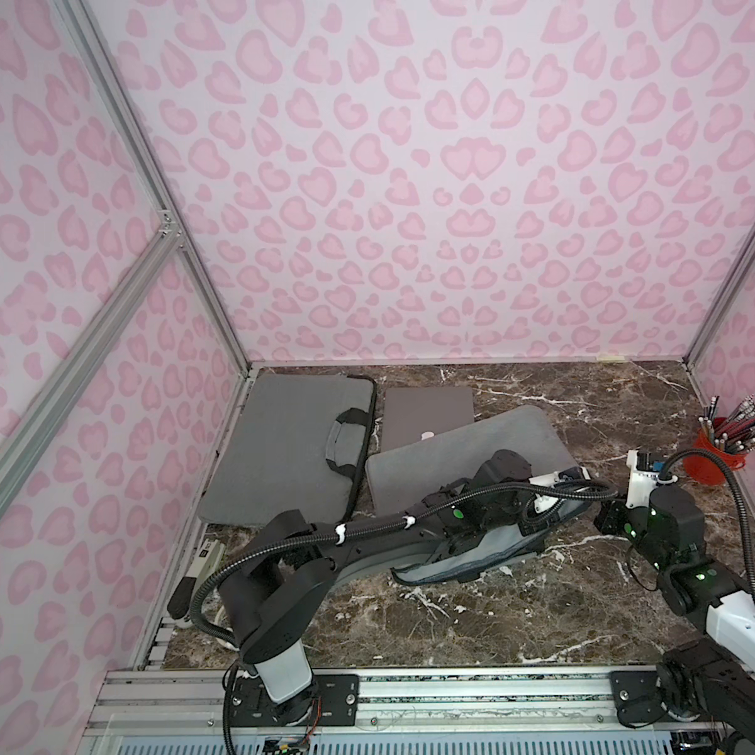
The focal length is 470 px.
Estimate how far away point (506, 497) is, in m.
0.638
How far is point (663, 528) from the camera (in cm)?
63.8
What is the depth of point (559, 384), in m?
1.190
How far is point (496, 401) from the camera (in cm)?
115.4
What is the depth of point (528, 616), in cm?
83.5
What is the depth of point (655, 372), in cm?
121.2
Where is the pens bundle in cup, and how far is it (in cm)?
(736, 430), 92.2 cm
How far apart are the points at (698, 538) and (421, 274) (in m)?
0.766
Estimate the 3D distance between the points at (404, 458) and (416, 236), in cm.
47.5
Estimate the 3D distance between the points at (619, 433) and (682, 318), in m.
0.350
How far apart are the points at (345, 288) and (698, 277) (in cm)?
82.3
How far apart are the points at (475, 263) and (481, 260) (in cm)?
1.4
